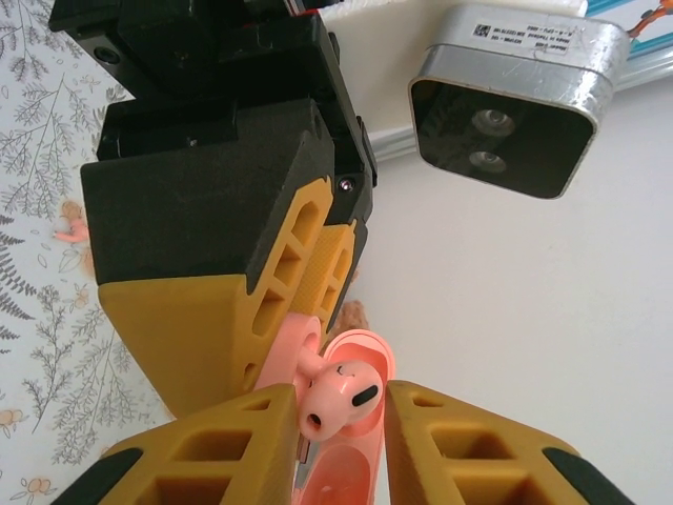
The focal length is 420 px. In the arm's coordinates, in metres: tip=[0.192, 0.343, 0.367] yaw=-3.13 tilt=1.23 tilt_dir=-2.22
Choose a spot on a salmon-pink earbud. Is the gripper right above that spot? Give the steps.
Salmon-pink earbud: at (344, 394)
Where the gripper would land: (333, 402)
Error right in the image ≈ 0.003 m
Error up in the image ≈ 0.002 m
Image right, in the arm's axes = (cos(yaw), sin(yaw)) = (cos(-3.13), sin(-3.13)) = (-1.000, -0.012)
Image up, in the arm's axes = (-sin(yaw), cos(yaw)) = (0.012, -1.000)
Move = error right * image right + error up * image up = 0.003 * (-1.000, -0.012) + 0.002 * (0.012, -1.000) = (-0.003, -0.002) m
Target = tip + move = (0.192, 0.343) + (-0.003, -0.002) = (0.189, 0.341) m
Length of the move = sqrt((-0.003)^2 + (-0.002)^2) = 0.004 m
Lined up (within 0.02 m)? 0.004 < 0.02, so yes
